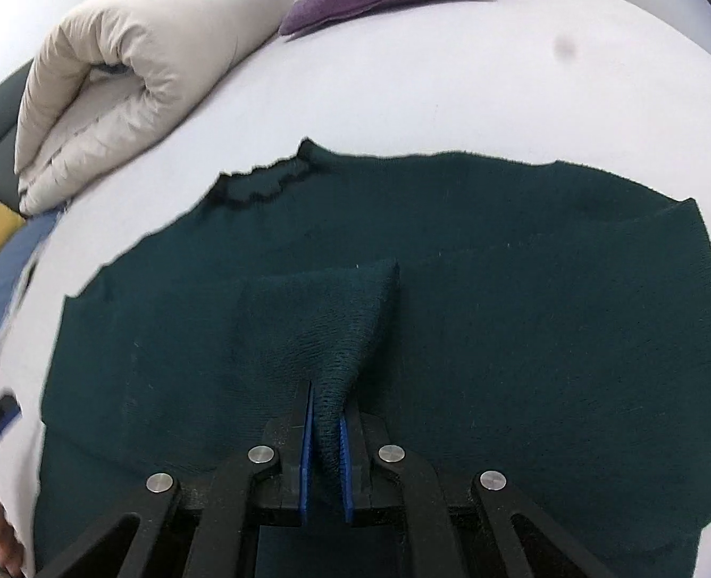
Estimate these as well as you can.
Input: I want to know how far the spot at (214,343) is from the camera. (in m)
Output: 0.160 m
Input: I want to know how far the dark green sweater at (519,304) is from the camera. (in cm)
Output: 11.9 cm
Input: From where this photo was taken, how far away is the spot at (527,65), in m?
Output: 0.199 m
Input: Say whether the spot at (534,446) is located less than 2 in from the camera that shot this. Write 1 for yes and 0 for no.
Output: 0
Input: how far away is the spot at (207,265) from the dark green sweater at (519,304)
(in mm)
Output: 184 mm
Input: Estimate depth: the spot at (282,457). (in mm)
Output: 74 mm
